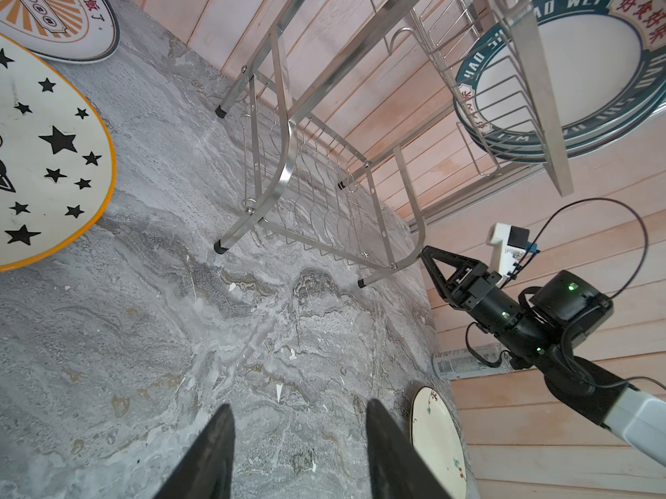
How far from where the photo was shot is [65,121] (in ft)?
0.79

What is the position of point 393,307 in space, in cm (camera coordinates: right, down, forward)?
(13.1, 12.4, 64.6)

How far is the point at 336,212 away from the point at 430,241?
1.495 ft

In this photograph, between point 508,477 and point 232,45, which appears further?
point 508,477

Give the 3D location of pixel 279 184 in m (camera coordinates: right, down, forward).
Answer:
(-0.053, -0.059, 0.271)

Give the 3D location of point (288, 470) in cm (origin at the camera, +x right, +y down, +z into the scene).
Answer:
(-5.1, 23.2, 30.3)

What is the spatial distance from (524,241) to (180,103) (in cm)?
53.8

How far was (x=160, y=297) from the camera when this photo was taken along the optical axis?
0.867 feet

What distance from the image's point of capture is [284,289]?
0.40m

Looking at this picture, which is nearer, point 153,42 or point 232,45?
point 153,42

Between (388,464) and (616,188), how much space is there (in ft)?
2.96

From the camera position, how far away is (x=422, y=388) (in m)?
0.56

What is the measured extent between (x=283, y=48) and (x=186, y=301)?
30.3 cm

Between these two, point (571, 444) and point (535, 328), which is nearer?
point (535, 328)

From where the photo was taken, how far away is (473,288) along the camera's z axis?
0.42 metres

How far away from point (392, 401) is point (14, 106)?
1.993 ft

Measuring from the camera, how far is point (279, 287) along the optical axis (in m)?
0.40

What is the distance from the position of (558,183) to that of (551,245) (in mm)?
482

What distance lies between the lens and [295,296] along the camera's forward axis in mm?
416

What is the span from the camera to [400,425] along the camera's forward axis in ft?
1.63

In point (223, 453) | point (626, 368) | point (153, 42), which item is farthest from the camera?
point (626, 368)

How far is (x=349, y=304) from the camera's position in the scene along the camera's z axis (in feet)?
1.69

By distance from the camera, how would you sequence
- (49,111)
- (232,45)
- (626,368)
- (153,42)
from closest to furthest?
(49,111) → (153,42) → (232,45) → (626,368)
